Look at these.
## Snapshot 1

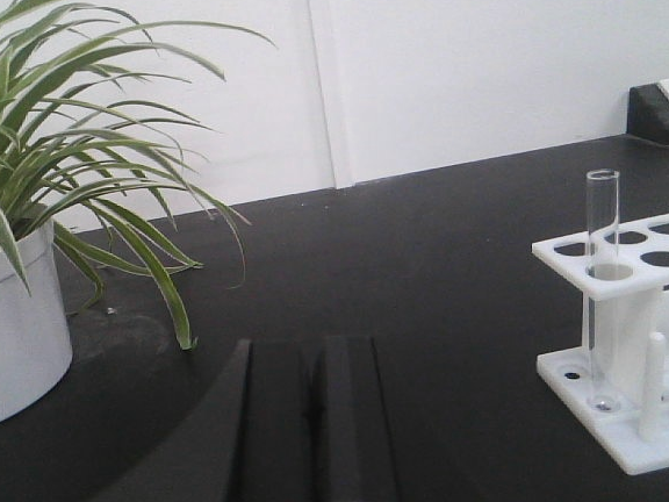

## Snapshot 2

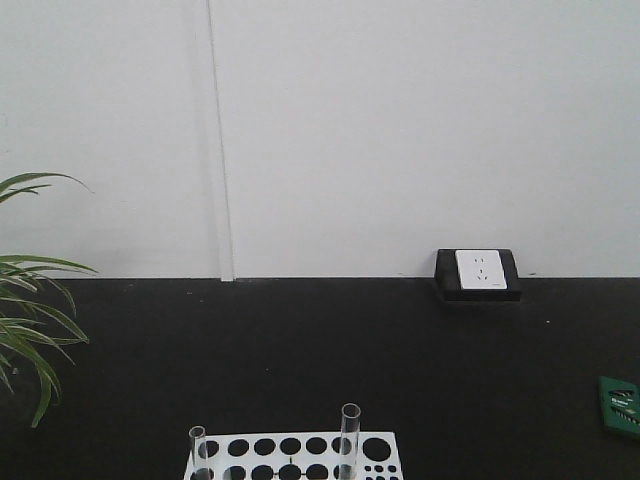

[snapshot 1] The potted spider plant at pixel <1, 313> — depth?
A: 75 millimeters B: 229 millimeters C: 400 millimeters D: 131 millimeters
C
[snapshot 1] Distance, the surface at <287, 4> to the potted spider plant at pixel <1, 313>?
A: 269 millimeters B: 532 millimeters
B
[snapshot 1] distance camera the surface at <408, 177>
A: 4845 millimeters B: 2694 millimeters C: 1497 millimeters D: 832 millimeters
D
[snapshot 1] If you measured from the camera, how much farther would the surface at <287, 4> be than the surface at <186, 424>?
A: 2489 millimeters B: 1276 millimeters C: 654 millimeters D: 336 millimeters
C
